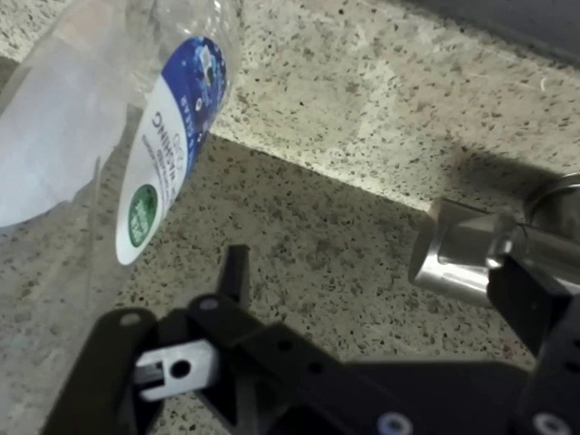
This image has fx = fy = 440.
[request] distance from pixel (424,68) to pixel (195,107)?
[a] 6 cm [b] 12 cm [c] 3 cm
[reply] b
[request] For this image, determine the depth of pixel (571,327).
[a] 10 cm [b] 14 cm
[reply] a
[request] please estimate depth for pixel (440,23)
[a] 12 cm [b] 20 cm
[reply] b
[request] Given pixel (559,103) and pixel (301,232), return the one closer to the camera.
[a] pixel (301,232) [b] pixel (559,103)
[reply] b
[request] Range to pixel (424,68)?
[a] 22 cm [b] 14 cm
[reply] a
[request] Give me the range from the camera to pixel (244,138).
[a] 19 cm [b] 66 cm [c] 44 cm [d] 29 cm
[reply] d
